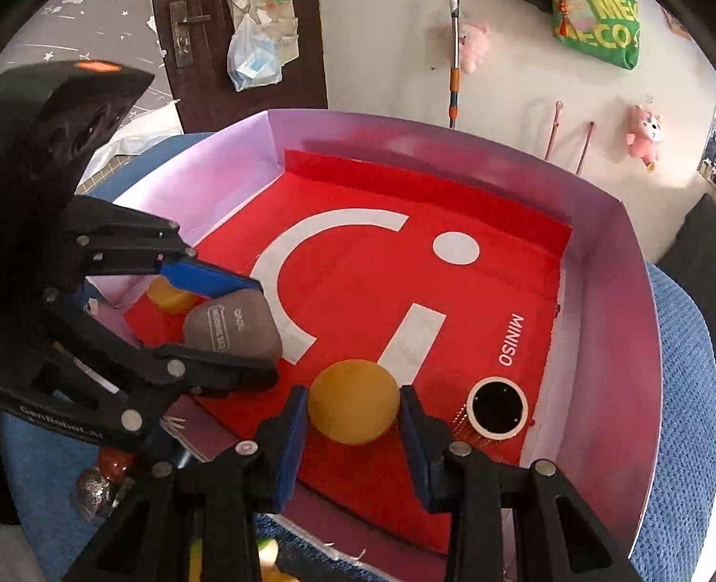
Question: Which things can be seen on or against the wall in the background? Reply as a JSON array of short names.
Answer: ["pink plush toys", "green bag", "pole with an orange section", "pink sticks"]

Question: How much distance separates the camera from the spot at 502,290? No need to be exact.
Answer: approximately 0.17m

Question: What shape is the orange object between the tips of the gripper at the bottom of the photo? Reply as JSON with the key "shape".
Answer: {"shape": "round"}

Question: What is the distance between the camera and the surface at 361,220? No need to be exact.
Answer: approximately 0.22m

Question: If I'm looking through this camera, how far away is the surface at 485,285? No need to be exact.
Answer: approximately 0.17m

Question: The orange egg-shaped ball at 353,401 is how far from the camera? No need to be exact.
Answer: approximately 0.11m

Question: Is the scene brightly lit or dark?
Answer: Brightly lit

